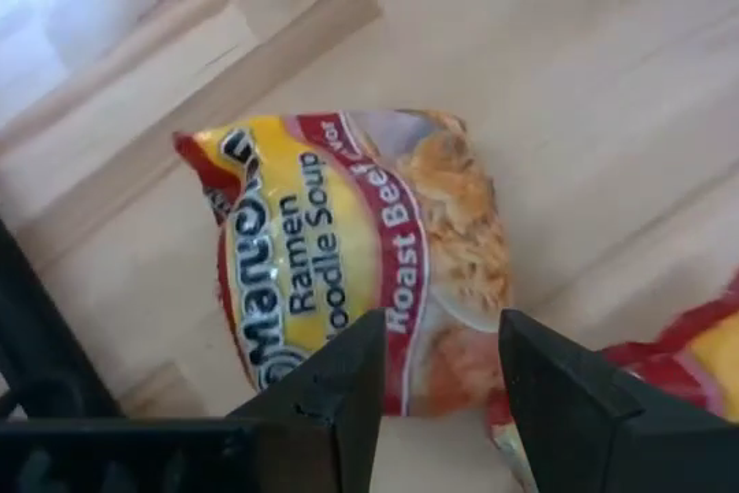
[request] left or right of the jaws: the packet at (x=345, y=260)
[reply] left
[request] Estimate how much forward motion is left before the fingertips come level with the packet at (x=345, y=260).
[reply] about 4.2 centimetres
